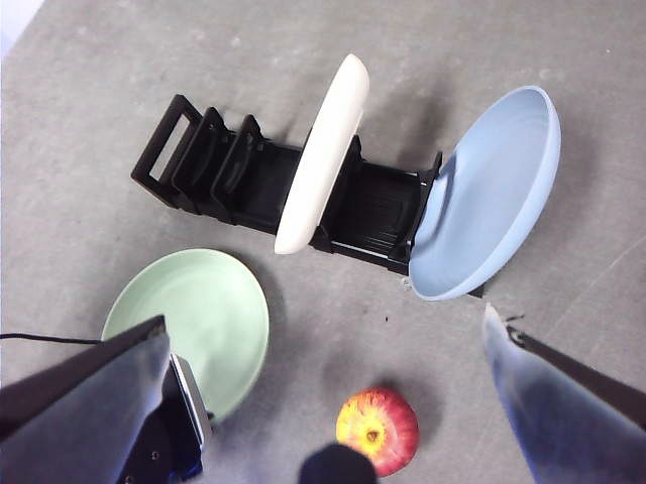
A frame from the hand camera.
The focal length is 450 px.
The green plate located at (209, 297) is placed, relative to the apple, to the left in this shot.
In the image, the sideways direction away from the blue plate located at (488, 197) for the gripper is left.
The answer for where the green plate located at (209, 297) is vertically in the image relative to the blue plate located at (488, 197) is down.
Looking at the image, the blue plate located at (488, 197) is positioned relative to the apple in this vertical direction: up.
Pushing the apple to the green plate located at (209, 297) moves it, in depth from the camera, farther
